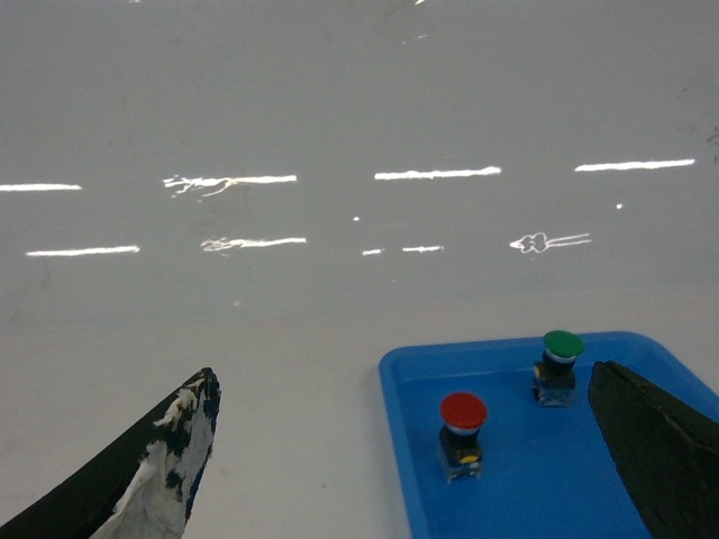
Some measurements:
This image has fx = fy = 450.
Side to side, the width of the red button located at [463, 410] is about 0.04 m.
